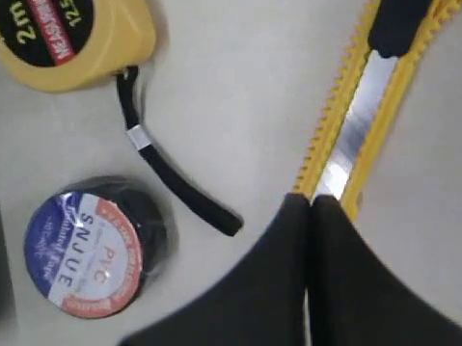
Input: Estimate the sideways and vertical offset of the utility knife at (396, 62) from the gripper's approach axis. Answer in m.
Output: 0.033 to the right, then 0.031 up
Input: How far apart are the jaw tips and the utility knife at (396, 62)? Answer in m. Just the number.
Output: 0.077
